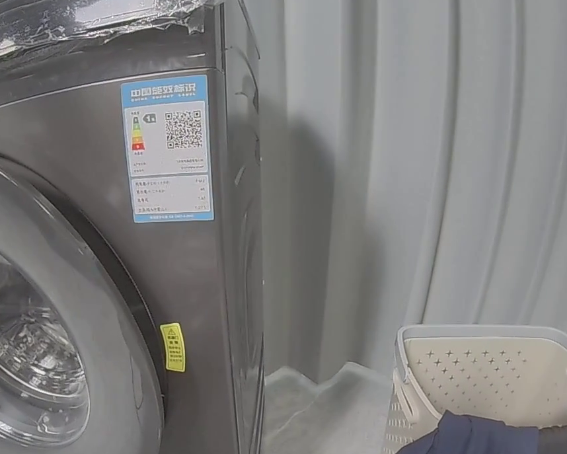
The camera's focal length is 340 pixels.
### distance from camera to the cream laundry basket at column 499, row 373?
595 millimetres

### Tell me the distance from the viewpoint to the spot at column 117, row 213.
268 millimetres

### When you look at this photo, can you tell me which of the two, the spot at column 112, row 57 or the spot at column 148, row 304, is positioned farther away from the camera that took it?
the spot at column 148, row 304

### The spot at column 210, row 47 and the spot at column 4, row 427: which of them is farther from the lens?
the spot at column 4, row 427

### Determine the distance from the spot at column 210, row 47 to the cream laundry basket at column 499, row 373.
735 millimetres

### how far is it the spot at column 112, row 57 to the spot at column 106, row 429
349 millimetres

### What is the distance between the camera and the spot at column 546, row 74?
756 millimetres

